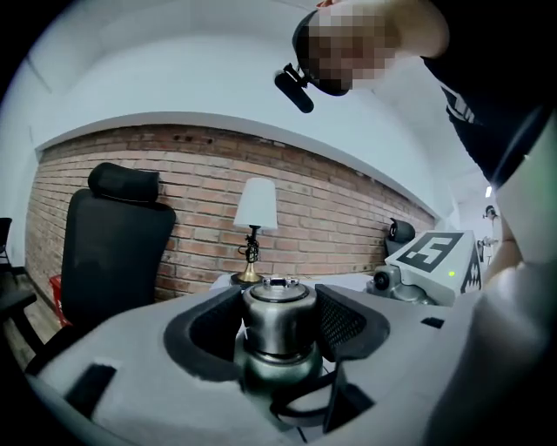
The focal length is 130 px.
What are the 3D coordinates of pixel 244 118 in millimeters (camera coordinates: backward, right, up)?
(-493, -158, 473)

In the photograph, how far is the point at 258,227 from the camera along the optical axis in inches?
18.49

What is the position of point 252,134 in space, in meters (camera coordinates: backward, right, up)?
(-0.595, -0.139, 0.452)

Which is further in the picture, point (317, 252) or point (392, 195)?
point (392, 195)

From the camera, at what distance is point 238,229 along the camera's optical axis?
572mm

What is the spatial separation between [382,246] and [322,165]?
760mm

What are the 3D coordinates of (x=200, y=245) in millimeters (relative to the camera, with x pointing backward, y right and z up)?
(-514, -344, -101)

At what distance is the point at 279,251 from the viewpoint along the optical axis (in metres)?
0.618

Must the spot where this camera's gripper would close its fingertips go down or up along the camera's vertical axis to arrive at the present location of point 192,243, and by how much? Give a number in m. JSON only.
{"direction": "down", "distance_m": 0.040}

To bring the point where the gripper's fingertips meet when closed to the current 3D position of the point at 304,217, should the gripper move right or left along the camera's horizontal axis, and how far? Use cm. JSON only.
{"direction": "right", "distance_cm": 11.9}

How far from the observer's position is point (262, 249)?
0.595 meters

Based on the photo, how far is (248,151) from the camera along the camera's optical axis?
2.060 feet

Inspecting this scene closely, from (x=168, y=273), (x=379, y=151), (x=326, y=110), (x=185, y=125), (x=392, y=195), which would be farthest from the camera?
(x=392, y=195)

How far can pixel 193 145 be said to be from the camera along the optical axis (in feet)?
1.788

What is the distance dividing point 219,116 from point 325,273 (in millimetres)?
958

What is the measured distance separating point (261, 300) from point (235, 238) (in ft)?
1.678

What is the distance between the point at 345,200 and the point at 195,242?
2.805 ft

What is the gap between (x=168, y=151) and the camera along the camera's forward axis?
503 millimetres

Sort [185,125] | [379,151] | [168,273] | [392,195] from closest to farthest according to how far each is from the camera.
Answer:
[168,273]
[185,125]
[379,151]
[392,195]

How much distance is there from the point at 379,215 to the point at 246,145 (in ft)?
3.406

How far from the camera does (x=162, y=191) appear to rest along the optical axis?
1.582 ft

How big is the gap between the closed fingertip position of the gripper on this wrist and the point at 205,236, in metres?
0.531

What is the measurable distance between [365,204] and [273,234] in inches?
27.86

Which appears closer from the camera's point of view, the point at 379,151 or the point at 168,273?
the point at 168,273

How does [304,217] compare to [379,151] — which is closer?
[304,217]

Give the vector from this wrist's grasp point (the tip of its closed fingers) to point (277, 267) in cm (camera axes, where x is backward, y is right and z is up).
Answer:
(-49.6, -2.1, -16.6)

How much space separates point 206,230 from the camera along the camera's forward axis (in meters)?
0.529
